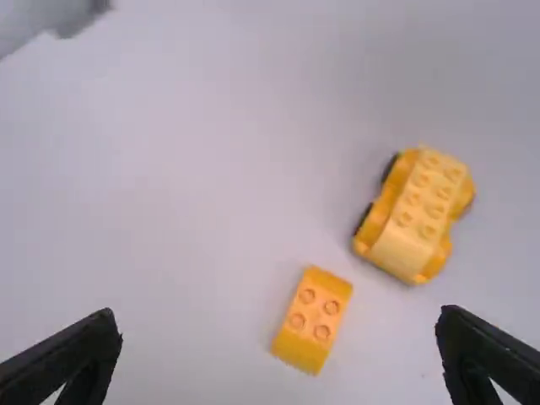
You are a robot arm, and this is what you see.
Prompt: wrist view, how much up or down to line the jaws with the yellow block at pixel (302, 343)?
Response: Down: 86 mm

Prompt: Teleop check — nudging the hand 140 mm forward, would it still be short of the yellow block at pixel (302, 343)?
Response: No

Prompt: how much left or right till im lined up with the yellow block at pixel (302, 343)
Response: Right: 14 mm

